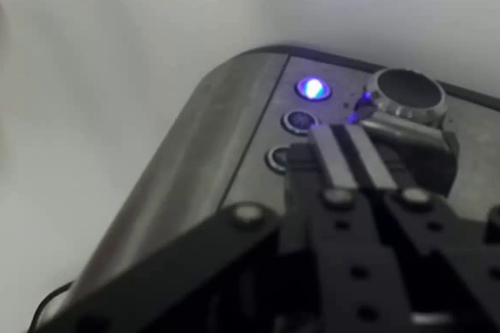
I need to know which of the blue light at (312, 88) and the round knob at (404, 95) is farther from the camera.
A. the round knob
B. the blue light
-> B. the blue light
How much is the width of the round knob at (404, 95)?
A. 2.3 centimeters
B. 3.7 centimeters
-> A. 2.3 centimeters
